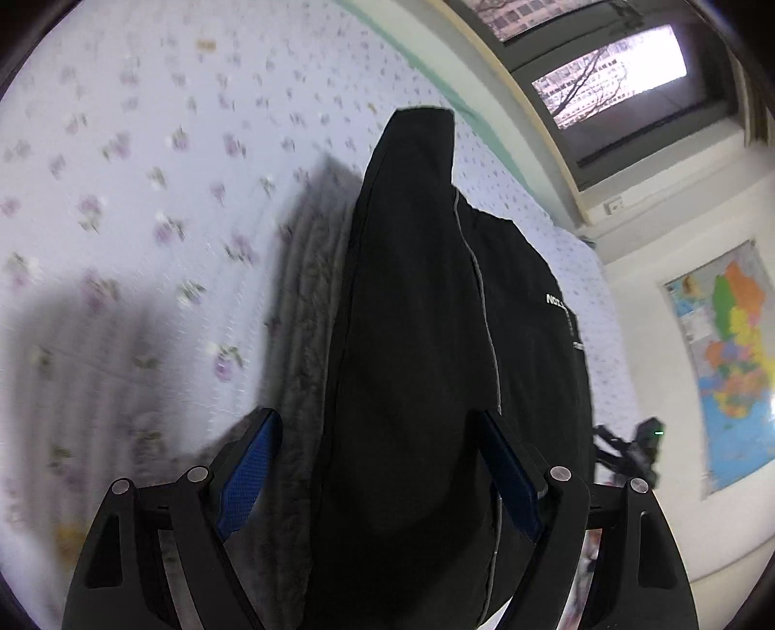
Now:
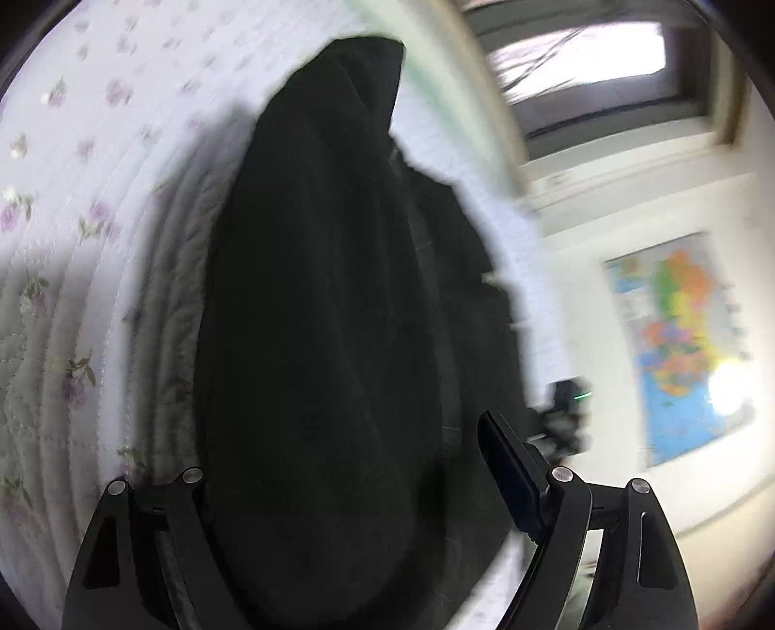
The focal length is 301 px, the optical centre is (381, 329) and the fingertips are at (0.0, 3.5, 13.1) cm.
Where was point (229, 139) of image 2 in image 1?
[327, 189]
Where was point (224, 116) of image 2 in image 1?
[320, 169]
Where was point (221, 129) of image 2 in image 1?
[320, 181]
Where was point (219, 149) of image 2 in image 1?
[321, 198]
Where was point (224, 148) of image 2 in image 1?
[325, 197]
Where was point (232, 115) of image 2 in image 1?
[327, 168]
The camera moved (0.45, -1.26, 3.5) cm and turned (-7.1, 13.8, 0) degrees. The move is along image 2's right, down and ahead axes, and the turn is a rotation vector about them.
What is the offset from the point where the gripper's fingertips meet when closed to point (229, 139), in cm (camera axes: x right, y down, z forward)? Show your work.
In image 1: (327, 189)
Lens distortion: too large to triangulate
Estimated depth ≈ 11.8 cm
Right of the camera ≈ -7.9 cm
Down from the camera ≈ -9.9 cm
From the fingertips = (right, down, depth) - fingertips = (-7.9, -9.9, 11.8) - (0.0, 3.5, 13.1) = (-7.9, -13.4, -1.3) cm
Would closing now pinch that exact spot? no
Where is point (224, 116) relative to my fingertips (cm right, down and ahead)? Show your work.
In image 1: (320, 169)
Lens distortion: too large to triangulate
Estimated depth ≈ 11.3 cm
Right of the camera ≈ -8.4 cm
Down from the camera ≈ -11.4 cm
From the fingertips = (right, down, depth) - fingertips = (-8.4, -11.4, 11.3) - (0.0, 3.5, 13.1) = (-8.4, -14.9, -1.8) cm
Would closing now pinch that exact spot? no
